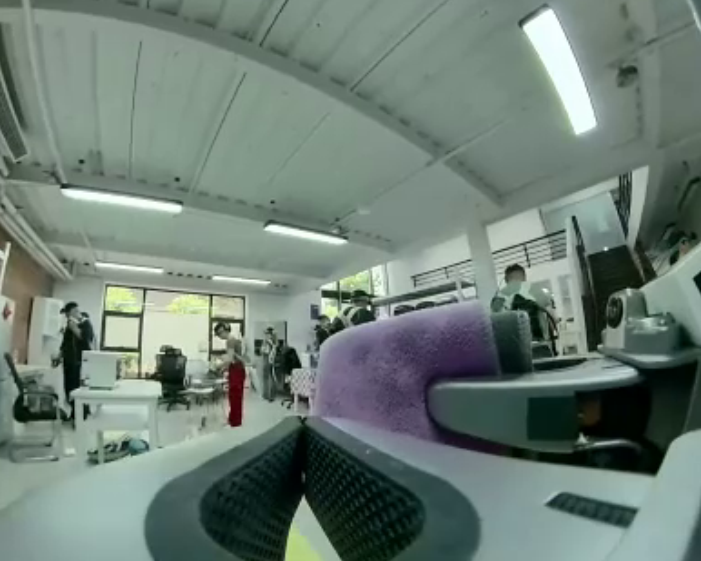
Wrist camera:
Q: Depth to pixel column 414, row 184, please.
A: It's 131.7in away.
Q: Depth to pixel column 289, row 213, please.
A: It's 150.5in away.
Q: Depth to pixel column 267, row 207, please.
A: It's 141.7in away.
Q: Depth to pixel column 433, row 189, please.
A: It's 137.6in away.
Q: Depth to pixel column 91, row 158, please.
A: It's 75.8in away.
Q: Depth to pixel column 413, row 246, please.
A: It's 203.1in away.
